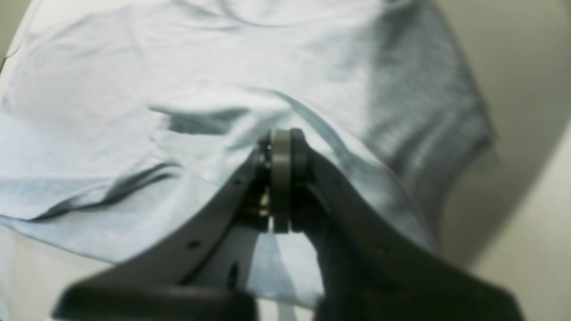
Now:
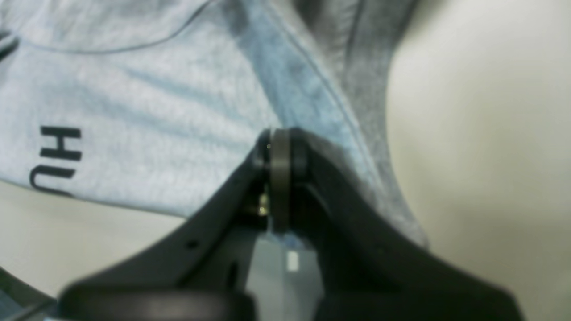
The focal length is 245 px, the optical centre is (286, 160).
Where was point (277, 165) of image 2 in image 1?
moved
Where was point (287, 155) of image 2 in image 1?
moved
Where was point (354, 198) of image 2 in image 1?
on the gripper
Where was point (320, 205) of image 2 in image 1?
on the gripper
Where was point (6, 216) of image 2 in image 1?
out of view
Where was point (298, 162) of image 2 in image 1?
on the gripper
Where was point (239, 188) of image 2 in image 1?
on the gripper
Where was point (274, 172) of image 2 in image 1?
moved
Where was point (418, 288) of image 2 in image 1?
on the gripper
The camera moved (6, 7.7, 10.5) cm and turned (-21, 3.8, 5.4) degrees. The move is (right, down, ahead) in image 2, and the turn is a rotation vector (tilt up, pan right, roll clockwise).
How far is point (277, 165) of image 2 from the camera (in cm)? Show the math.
Same point in image 1: it moved, so can't triangulate
Depth ≈ 9.1 cm
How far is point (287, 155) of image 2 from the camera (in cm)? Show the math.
Same point in image 1: it moved, so can't triangulate
Depth ≈ 9.3 cm
